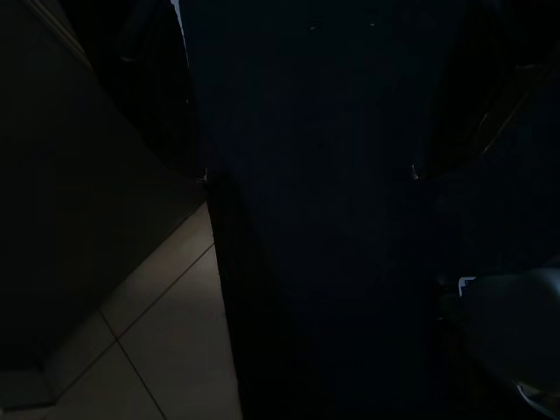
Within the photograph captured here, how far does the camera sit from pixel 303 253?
0.63m

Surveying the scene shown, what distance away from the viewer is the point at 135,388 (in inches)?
24.70

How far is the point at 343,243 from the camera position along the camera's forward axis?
62.1 centimetres

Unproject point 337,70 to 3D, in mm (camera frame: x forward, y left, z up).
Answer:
(792, -132, 334)

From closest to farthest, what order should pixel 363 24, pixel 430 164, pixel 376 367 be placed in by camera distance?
pixel 430 164
pixel 376 367
pixel 363 24

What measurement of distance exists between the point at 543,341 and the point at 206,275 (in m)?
0.55

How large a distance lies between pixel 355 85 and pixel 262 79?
0.23 m

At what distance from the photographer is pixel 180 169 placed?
0.10m

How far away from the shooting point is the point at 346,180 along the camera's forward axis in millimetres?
669

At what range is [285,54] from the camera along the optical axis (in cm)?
84.9

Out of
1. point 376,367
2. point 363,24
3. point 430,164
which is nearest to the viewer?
point 430,164

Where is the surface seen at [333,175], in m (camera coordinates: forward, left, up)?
(0.680, -0.106, 0.080)

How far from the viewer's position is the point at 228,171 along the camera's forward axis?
750 millimetres

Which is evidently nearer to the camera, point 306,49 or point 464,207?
point 464,207

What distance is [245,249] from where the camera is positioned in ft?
2.19

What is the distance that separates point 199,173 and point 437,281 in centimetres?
53.6

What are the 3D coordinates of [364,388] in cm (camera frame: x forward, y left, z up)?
(51.9, -12.7, -25.9)

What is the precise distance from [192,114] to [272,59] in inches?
33.03

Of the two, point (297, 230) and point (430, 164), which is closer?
point (430, 164)

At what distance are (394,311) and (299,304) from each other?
0.16 m

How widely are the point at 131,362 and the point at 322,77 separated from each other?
2.357ft

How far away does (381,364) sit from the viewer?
0.53 meters
